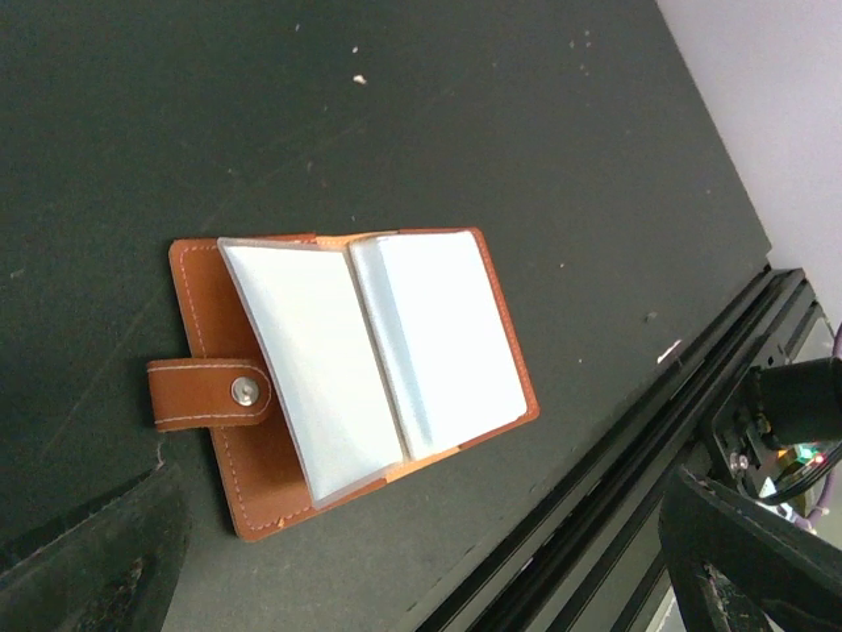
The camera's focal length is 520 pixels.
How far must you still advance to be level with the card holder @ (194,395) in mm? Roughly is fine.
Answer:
Approx. 59 mm.
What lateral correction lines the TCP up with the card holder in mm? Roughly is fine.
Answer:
71 mm to the left.
